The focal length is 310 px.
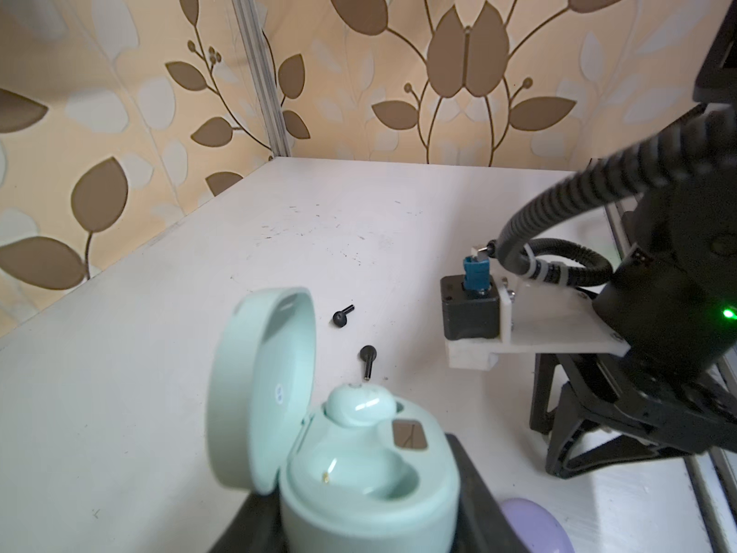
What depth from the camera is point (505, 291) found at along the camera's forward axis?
0.537ft

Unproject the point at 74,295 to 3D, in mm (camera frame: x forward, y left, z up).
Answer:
(447, 424, -26)

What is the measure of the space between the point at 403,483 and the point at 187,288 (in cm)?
44.5

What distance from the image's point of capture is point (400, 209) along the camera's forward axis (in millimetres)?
525

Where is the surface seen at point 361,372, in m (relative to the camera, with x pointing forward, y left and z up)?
(0.297, 0.007, -0.086)

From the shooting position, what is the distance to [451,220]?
48.2 cm

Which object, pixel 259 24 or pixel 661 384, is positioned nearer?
pixel 661 384

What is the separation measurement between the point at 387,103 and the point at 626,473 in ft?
2.291

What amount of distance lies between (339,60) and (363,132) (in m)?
0.148

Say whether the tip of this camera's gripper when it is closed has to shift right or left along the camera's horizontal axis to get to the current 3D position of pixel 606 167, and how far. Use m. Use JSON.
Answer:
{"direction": "right", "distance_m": 0.059}

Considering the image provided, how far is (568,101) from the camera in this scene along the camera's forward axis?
56.4 centimetres

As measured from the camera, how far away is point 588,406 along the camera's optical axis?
159 millimetres

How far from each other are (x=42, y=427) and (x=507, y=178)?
697mm

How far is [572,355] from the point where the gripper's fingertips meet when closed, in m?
0.143

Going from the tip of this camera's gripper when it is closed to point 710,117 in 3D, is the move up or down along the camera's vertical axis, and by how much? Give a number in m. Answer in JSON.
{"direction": "up", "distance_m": 0.080}

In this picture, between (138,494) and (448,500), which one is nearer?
(448,500)

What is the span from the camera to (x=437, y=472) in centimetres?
6.5

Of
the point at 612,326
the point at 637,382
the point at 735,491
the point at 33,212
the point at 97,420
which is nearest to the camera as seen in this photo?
the point at 637,382

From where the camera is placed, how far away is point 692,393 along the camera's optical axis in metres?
0.142

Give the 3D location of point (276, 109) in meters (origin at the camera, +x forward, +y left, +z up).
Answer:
(0.789, 0.235, 0.398)

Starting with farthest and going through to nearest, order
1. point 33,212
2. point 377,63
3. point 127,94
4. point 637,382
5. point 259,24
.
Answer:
point 259,24 > point 377,63 > point 127,94 > point 33,212 > point 637,382

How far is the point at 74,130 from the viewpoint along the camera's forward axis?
1.488 ft

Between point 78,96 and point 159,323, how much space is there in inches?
13.80

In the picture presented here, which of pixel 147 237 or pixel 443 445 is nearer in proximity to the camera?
pixel 443 445

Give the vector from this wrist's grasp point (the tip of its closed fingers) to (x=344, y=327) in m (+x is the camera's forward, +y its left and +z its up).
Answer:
(0.248, 0.027, -0.002)

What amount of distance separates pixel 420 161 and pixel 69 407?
0.708 metres

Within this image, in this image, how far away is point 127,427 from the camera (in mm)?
281
